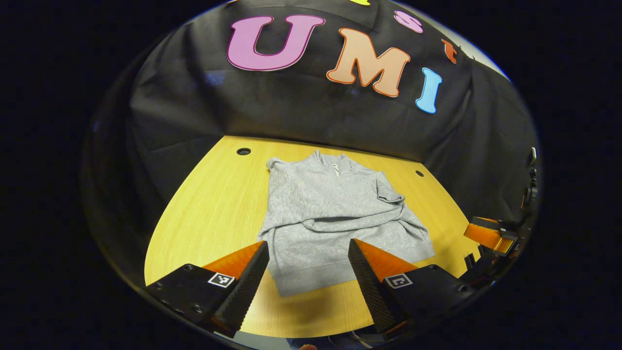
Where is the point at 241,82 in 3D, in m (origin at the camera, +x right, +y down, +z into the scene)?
(-0.244, -0.383, 0.404)

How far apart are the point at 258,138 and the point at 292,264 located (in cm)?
56.8

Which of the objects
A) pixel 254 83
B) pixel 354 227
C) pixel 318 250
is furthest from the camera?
pixel 254 83

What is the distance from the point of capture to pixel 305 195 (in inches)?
13.26

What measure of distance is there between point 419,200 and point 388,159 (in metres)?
0.291

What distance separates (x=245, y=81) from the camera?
40.4 centimetres

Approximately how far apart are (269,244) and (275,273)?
6.6cm

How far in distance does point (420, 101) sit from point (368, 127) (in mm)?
300

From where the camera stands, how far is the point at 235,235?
273 mm

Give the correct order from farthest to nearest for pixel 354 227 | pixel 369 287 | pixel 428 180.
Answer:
pixel 428 180, pixel 354 227, pixel 369 287

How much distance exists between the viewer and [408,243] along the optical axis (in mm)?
312

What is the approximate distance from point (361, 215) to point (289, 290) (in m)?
0.251

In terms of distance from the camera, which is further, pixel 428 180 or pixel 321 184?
pixel 428 180

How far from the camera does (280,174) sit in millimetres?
378

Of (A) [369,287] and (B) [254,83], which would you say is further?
(B) [254,83]

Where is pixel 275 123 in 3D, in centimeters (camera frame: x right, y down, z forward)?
(-13.9, -24.7, 56.1)

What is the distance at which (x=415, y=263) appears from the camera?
262 mm

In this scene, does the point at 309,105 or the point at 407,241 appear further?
the point at 309,105

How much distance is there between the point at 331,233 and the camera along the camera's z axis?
0.327m

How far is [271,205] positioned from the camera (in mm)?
327

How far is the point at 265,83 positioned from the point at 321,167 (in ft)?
1.286

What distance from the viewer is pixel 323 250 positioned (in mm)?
282

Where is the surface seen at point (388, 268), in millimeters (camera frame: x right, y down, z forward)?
(54, 71, 82)
